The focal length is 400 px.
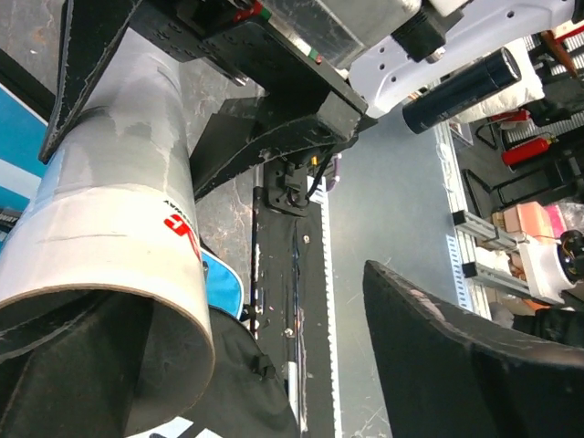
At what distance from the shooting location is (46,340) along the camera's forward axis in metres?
0.07

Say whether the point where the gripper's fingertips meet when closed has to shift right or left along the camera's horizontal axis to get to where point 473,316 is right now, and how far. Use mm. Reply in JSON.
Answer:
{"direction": "right", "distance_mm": 56}

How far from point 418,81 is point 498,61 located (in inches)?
15.51

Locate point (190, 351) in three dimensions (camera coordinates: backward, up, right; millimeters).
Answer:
(-116, -40, -31)

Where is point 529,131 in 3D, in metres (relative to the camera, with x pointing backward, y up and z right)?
(-3.919, 0.831, 2.256)

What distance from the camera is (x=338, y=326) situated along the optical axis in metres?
0.52

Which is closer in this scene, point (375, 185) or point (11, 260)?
point (11, 260)

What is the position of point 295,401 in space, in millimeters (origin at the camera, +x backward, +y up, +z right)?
(-434, -202, 3)

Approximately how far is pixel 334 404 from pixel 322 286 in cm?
14.2

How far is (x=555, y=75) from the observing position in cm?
332.5

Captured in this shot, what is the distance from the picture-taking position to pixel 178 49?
0.594ft

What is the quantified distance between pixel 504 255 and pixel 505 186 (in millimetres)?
2743

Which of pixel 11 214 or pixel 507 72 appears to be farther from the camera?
pixel 507 72

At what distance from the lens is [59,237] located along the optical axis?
0.10 metres

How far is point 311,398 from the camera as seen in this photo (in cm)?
45.0

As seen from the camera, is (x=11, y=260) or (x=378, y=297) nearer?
(x=11, y=260)

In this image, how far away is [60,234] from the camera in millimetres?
99

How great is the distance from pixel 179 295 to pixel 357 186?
1.872ft

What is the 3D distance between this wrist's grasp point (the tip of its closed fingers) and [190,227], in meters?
0.03

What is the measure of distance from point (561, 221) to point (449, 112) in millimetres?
2779

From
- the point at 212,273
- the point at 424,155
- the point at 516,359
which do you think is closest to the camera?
the point at 516,359

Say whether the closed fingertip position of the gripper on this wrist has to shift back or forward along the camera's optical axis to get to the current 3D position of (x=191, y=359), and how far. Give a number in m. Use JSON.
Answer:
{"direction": "back", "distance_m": 0.033}

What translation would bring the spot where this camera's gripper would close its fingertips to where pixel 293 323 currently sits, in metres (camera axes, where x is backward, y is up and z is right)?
(-0.320, -0.105, 0.014)

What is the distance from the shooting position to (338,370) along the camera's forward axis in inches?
19.46

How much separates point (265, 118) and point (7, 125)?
26.5 centimetres

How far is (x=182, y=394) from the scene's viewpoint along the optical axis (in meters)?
0.11

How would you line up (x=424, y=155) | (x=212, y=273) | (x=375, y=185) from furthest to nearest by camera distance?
(x=424, y=155), (x=375, y=185), (x=212, y=273)
